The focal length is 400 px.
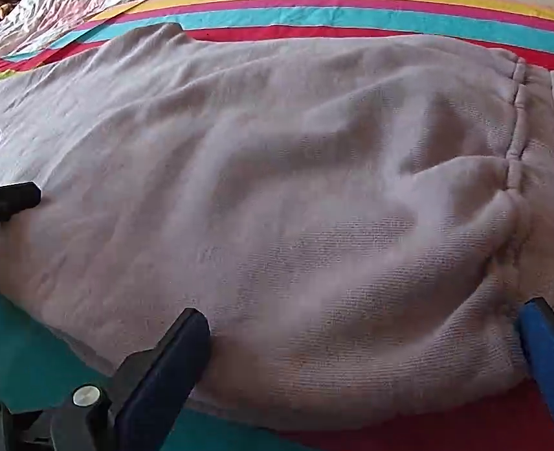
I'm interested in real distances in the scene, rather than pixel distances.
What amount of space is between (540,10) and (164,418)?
50.7 cm

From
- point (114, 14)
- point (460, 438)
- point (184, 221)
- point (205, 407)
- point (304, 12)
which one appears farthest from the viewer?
point (114, 14)

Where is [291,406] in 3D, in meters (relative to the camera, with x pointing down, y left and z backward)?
(0.053, -0.002, -0.110)

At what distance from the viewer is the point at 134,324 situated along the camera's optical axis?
142mm

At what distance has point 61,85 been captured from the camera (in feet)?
1.19

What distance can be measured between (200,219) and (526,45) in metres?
0.31

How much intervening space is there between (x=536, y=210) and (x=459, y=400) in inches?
2.95

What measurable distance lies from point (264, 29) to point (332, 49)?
0.17 metres

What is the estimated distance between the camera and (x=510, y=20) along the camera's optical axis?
0.32m

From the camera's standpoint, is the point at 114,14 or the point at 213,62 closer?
the point at 213,62

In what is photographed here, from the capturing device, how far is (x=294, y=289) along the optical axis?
133 millimetres

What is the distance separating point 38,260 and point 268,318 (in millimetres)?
132

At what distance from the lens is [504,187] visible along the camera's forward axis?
13.0cm

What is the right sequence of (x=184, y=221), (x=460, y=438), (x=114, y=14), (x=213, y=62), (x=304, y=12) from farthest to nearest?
(x=114, y=14), (x=304, y=12), (x=213, y=62), (x=184, y=221), (x=460, y=438)

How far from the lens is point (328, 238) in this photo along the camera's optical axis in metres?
0.14

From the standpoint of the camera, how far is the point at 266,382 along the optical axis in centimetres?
11.3

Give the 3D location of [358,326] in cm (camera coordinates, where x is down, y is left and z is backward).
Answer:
(3.0, -2.3, -11.5)

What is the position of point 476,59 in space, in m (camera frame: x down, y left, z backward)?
(-0.097, -0.112, -0.196)

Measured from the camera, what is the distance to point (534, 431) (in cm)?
9.9

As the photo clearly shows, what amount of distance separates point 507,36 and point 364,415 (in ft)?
1.15

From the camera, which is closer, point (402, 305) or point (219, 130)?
point (402, 305)

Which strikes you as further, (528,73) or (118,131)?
(118,131)

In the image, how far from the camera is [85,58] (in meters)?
0.38
